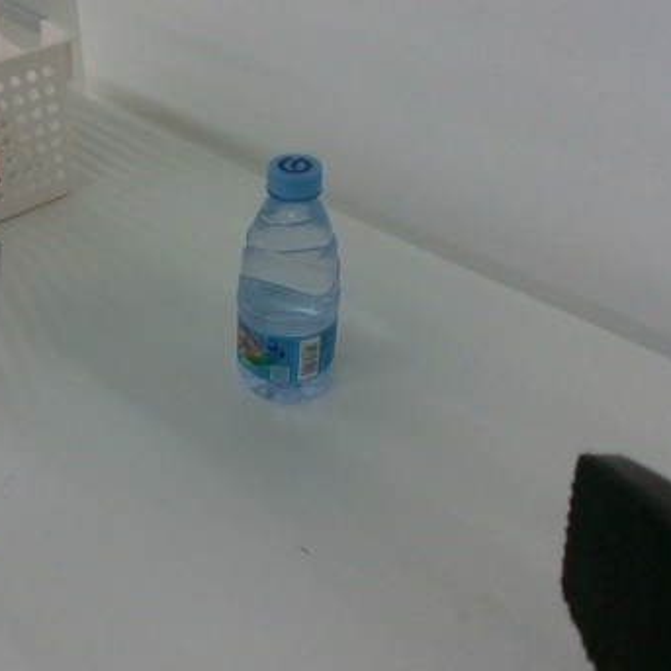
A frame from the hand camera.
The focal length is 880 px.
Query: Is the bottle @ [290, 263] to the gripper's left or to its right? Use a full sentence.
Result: Measured against the claw, the bottle @ [290, 263] lies right.
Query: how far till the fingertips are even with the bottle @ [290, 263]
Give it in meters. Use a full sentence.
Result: The approach-axis offset between the TCP and the bottle @ [290, 263] is 0.399 metres.
